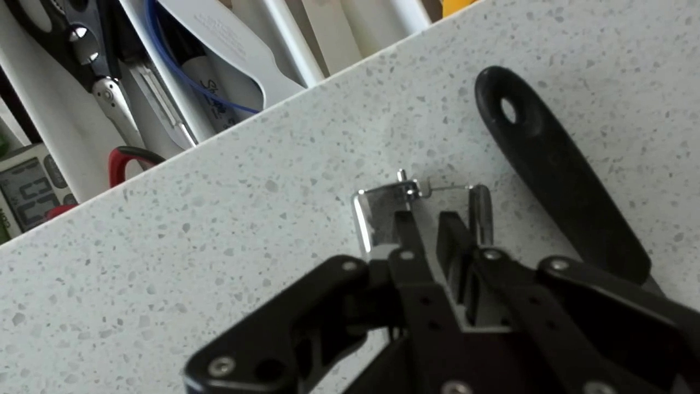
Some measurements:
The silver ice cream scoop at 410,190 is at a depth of 7.1 in.
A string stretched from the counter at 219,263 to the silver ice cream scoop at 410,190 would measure 3.6 in.
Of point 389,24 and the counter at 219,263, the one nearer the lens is the counter at 219,263.
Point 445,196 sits 7.4 in from the camera.
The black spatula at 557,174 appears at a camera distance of 6.8 in.
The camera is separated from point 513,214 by 7.6 in.
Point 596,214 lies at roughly 7.0 in from the camera.
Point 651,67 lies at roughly 7.8 in from the camera.
